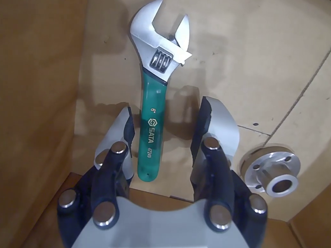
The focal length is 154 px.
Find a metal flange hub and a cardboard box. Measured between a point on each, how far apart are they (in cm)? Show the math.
Metal flange hub: at (271, 170), depth ≈ 13.8 cm
Cardboard box: at (25, 74), depth ≈ 6.8 cm
Offset in the image plane ≈ 17.9 cm
Depth offset = 13.8 − 6.8 = 7.0 cm
Distance = √(offset in the image plane² + depth offset²) = √(17.9² + 7.0²) = 19.2 cm
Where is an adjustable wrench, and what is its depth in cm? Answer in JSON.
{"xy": [158, 88], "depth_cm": 11.6}
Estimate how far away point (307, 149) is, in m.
0.145
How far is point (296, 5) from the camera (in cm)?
9.6
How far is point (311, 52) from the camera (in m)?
0.108
